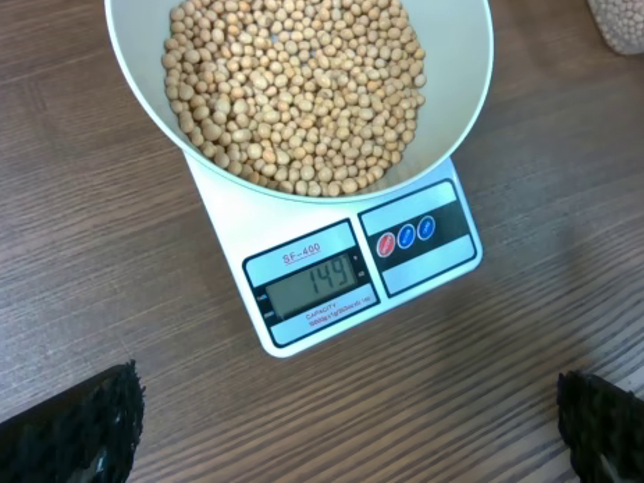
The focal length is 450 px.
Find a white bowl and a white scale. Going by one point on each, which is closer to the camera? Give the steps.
White bowl: pixel (448, 9), depth ~ 23.7 cm
White scale: pixel (330, 262), depth ~ 26.7 cm
Comparison: 23.7 < 26.7
Closer to the camera: white bowl
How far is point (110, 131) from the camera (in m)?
0.26
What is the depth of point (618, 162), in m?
0.35
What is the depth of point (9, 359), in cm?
23.6
